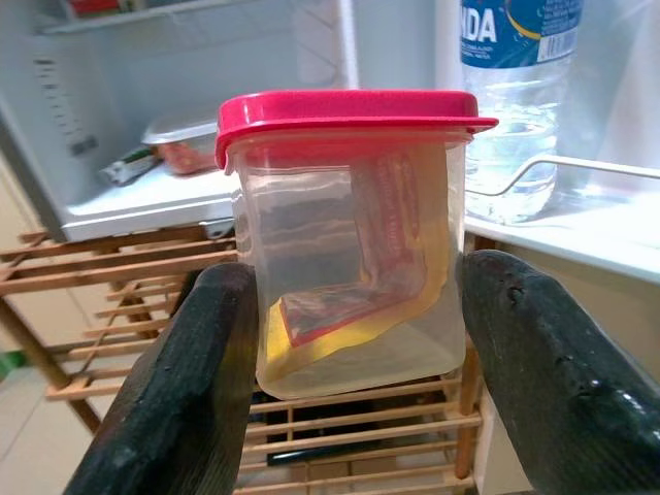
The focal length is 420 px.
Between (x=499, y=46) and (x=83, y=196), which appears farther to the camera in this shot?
(x=83, y=196)

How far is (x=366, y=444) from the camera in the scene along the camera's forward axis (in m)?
0.853

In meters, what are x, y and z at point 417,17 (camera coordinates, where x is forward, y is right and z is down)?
(0.280, 0.060, -0.153)

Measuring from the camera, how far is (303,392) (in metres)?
0.109

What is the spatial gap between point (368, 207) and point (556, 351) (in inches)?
2.09

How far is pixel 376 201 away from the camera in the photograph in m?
0.101

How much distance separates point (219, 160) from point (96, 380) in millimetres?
636

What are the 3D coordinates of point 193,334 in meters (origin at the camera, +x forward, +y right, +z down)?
(0.065, -0.021, 0.015)

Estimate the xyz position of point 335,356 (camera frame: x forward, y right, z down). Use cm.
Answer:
(10.8, 0.2, 3.0)

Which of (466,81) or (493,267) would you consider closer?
(493,267)

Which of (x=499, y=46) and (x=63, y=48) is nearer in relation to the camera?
(x=499, y=46)

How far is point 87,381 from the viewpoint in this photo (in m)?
0.595

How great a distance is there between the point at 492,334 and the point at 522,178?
0.178 m

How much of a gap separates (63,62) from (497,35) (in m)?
0.541

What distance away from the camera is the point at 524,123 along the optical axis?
21.9 centimetres

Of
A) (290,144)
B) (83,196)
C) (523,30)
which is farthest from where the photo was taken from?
(83,196)

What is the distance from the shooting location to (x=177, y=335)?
0.214ft

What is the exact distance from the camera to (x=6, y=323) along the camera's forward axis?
50.9 cm

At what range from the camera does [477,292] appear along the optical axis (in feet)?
0.319

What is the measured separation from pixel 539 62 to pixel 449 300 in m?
0.156

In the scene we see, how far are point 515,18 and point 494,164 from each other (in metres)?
0.074

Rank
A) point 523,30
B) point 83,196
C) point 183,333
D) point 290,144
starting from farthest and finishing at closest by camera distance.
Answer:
point 83,196 → point 523,30 → point 290,144 → point 183,333

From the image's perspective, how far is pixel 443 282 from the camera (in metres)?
0.108
